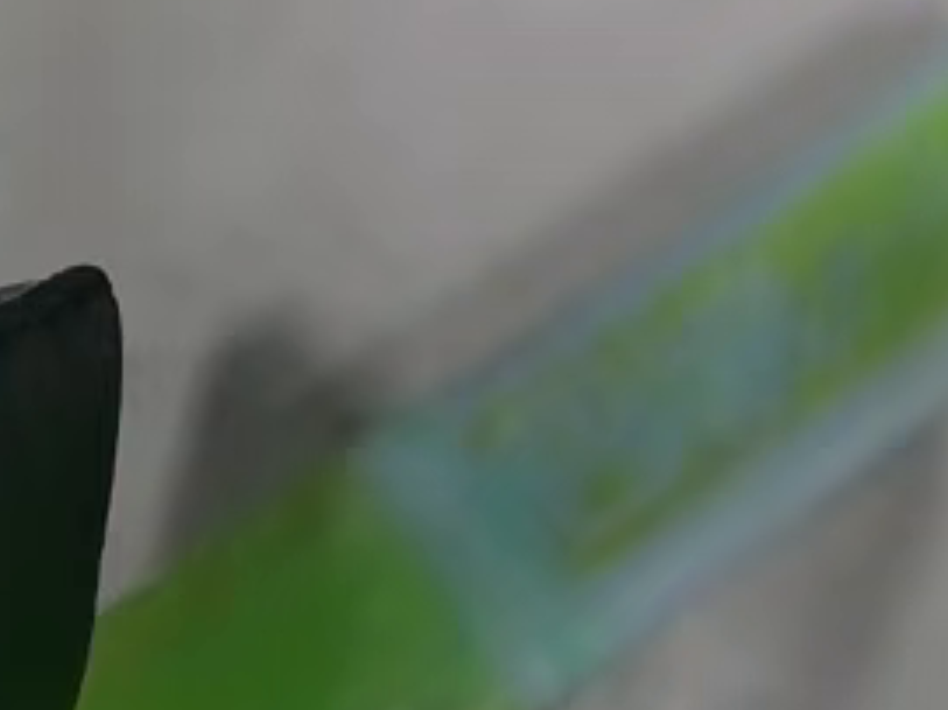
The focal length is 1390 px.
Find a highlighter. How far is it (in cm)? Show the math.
Pixel: (613, 487)
Edges: (505, 361), (674, 589)
Span in pixels = sqrt((674 - 505)**2 + (589 - 361)**2) = 284 px
Actual span ~ 2.2 cm
Distance from the camera = focal length * actual span / span in pixels = 1390 * 2.2 / 284 = 10.8 cm
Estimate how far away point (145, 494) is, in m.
0.118
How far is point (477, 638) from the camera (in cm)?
10.7
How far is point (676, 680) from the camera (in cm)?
10.9
